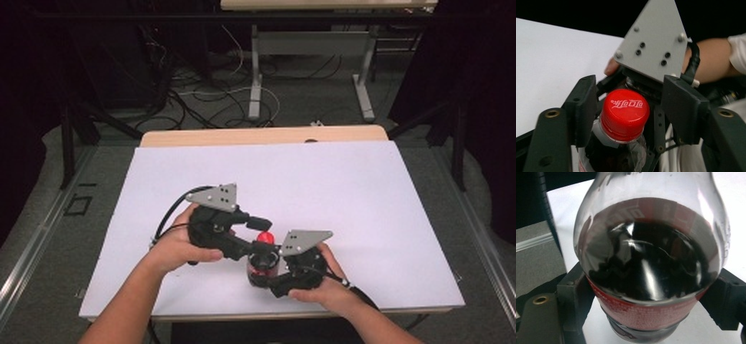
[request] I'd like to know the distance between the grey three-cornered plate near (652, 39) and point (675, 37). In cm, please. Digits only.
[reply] 2.3
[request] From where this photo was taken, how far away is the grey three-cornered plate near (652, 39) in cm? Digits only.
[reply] 15.7
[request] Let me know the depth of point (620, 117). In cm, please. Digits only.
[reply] 8.9
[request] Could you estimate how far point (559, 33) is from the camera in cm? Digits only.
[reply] 46.5
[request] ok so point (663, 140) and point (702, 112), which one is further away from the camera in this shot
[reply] point (663, 140)
